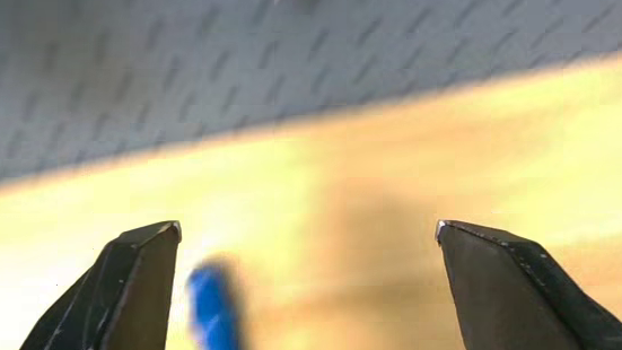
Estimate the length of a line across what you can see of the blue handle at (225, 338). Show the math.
Real span ≈ 1.9 cm
Edges: (199, 344), (240, 336)
Apparent span = sqrt((240 - 199)^2 + (344 - 336)^2) = 42 px
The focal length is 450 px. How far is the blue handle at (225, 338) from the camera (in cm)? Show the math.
Distance = focal length * real span / apparent span = 450 * 1.9 / 42 = 20.4 cm
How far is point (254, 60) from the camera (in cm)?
21.8
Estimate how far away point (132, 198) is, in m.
0.253
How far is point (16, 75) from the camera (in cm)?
21.0
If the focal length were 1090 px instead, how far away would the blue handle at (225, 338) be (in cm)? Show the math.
Distance = focal length * real span / apparent span = 1090 * 1.9 / 42 = 49.3 cm
